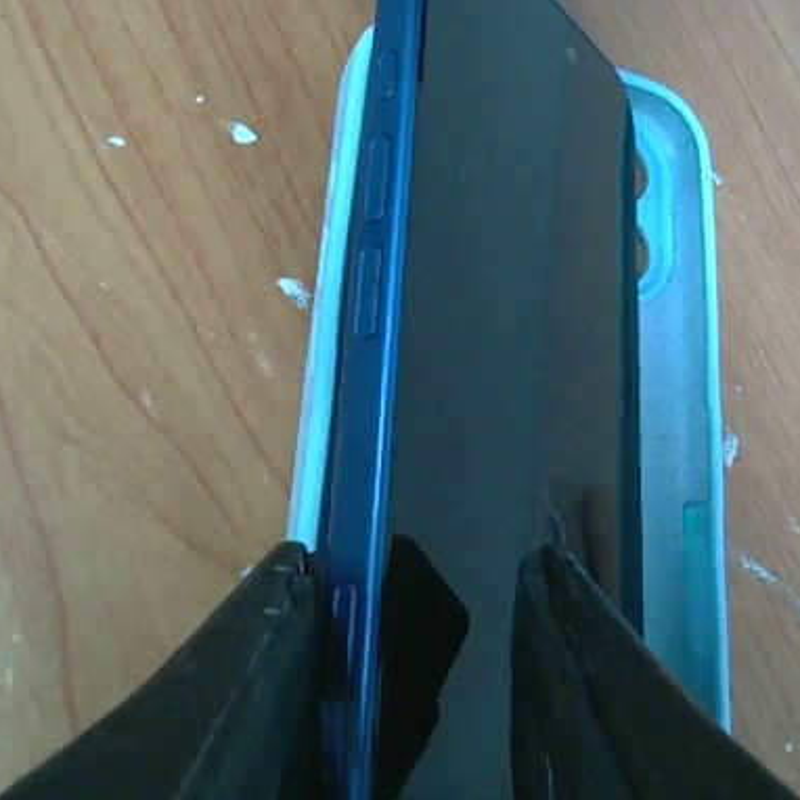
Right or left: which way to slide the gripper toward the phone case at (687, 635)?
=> Right.
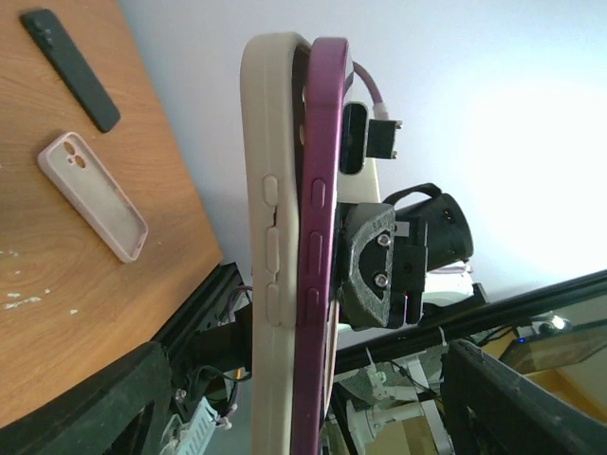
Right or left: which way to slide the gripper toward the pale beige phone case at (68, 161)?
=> Left.
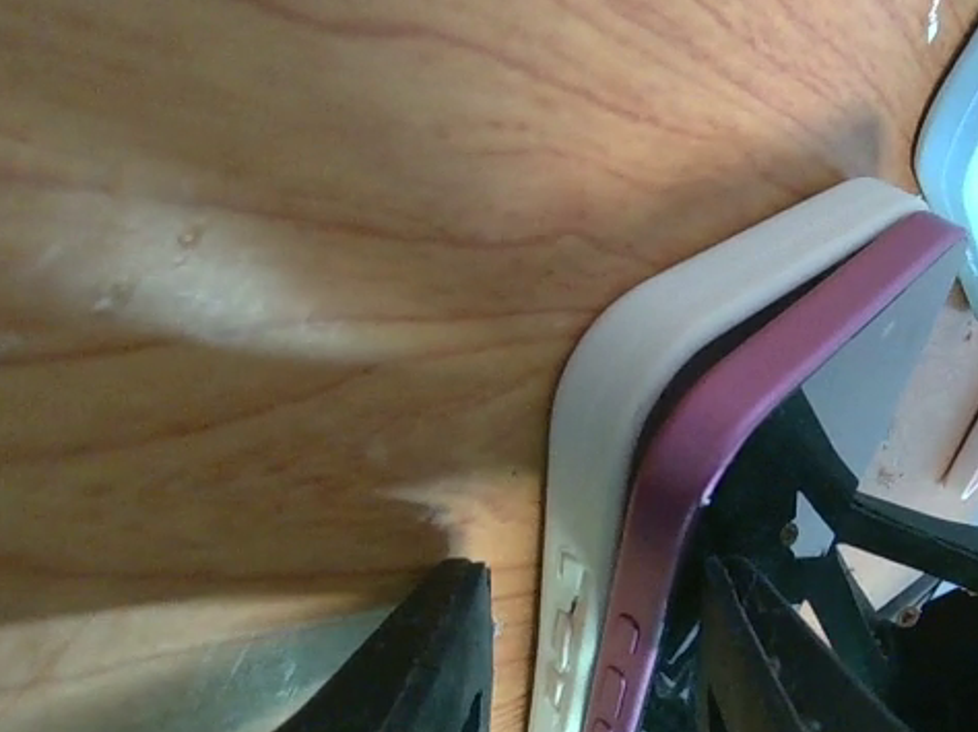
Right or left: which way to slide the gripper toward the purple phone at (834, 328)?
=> Right.
